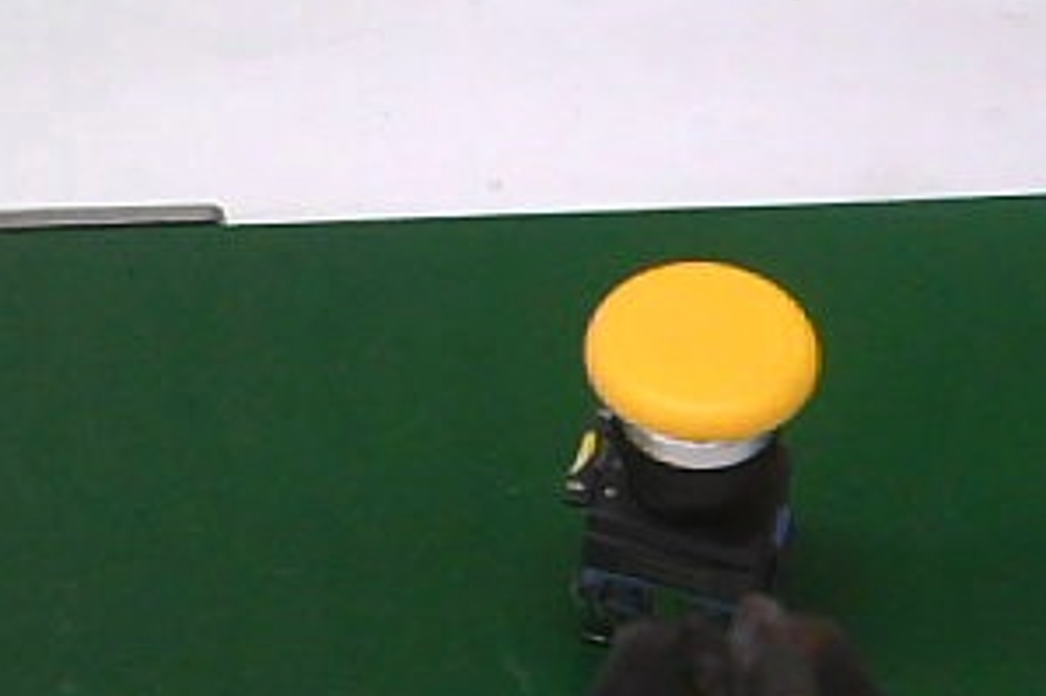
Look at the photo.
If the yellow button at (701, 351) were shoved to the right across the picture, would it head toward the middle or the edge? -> The edge.
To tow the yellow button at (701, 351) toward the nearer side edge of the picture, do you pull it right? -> Yes.
